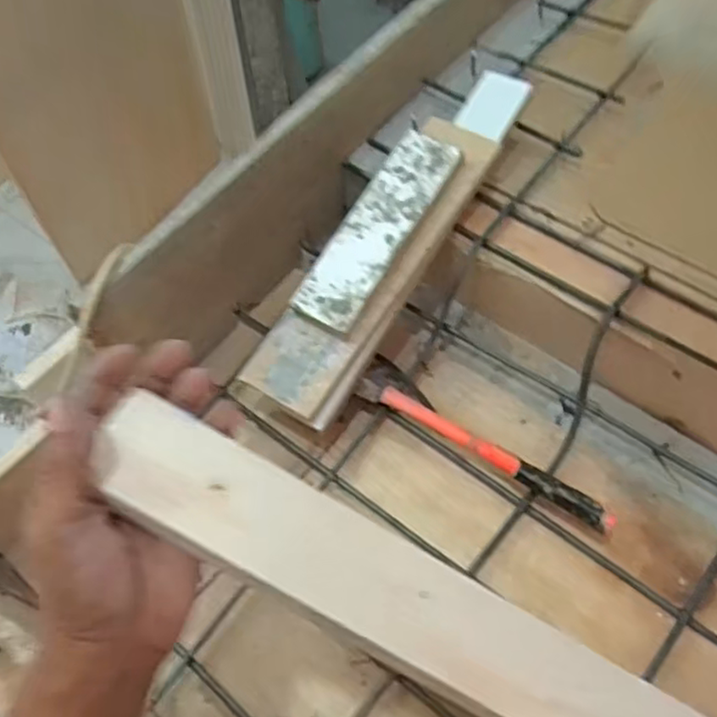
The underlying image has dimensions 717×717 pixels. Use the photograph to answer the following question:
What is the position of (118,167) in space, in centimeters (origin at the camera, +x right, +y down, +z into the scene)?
(-56.8, -45.2, 159.1)

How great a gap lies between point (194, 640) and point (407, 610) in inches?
11.20

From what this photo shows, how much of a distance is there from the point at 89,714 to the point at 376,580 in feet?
0.45

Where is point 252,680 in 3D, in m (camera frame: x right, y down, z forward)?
(-0.085, 0.258, 0.540)

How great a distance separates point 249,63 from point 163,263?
123.3 cm

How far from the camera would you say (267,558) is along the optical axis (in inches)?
12.22

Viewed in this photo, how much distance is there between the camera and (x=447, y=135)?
0.67 m

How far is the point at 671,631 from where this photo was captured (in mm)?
543

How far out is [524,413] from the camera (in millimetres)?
648

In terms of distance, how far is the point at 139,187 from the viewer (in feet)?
5.41

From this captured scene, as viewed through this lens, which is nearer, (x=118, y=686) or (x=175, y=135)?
(x=118, y=686)

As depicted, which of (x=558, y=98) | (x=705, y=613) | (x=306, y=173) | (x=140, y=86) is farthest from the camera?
(x=140, y=86)

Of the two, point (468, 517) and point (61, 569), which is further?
point (468, 517)

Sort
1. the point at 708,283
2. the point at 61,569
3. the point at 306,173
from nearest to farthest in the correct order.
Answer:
the point at 61,569 < the point at 708,283 < the point at 306,173

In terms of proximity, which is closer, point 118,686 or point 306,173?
point 118,686

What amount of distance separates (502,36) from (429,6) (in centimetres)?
12.9

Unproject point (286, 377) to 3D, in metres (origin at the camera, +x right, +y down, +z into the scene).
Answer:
(-0.064, 0.017, 0.600)

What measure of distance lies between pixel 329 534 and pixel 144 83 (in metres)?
1.52

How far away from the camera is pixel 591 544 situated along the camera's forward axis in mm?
584

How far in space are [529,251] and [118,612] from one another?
50.6cm

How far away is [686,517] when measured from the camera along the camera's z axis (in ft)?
1.95

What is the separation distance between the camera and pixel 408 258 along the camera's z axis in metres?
0.61

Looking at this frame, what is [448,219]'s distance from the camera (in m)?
0.63
